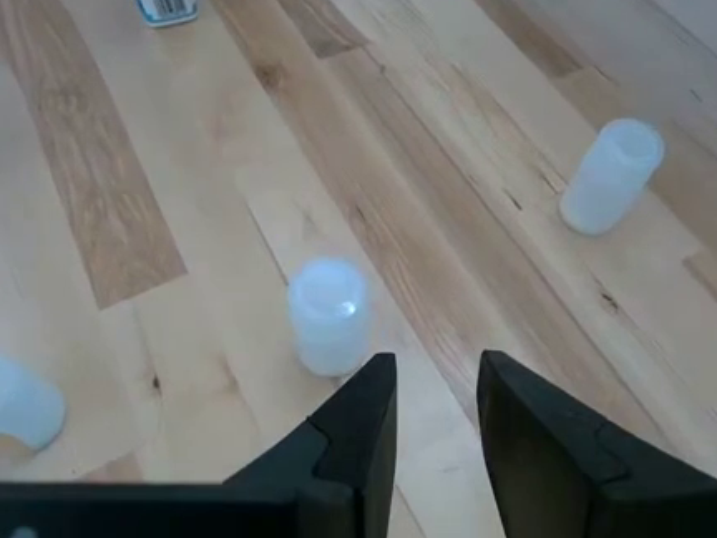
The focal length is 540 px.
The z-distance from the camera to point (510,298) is 285mm.
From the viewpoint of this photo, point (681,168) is 331mm away.
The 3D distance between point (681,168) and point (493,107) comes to 125mm.
